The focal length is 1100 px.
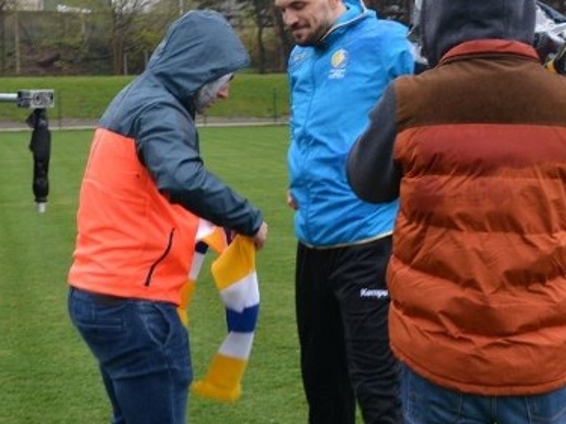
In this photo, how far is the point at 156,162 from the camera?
337 cm

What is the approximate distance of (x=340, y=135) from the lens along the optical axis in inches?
163

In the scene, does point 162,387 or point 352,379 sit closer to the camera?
point 162,387

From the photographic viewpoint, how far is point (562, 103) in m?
2.70

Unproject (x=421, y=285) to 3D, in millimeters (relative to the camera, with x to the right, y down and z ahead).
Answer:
(340, 183, 2779)

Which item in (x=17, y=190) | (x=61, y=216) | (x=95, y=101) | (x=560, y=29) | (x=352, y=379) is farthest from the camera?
(x=95, y=101)

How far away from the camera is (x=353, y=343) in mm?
4071

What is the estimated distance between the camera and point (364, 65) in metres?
4.14

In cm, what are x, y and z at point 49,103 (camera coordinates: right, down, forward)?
(-55, -26, 254)

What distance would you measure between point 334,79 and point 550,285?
5.39 feet

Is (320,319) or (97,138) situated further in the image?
(320,319)

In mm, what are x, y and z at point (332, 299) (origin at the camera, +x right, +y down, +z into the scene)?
(187, 335, 4255)

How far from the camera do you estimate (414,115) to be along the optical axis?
8.93 feet

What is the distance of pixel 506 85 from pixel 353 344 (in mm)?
1630

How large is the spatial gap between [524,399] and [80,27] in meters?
60.3

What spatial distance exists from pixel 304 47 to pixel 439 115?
1720 millimetres

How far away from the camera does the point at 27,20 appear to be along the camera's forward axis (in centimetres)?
6245

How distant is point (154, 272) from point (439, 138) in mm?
1176

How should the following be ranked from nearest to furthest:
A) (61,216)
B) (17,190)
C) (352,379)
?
(352,379)
(61,216)
(17,190)

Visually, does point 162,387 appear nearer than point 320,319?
Yes

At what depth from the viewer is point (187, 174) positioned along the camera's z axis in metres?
3.35

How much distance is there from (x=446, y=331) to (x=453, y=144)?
0.46 metres

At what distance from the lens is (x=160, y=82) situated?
11.7 ft
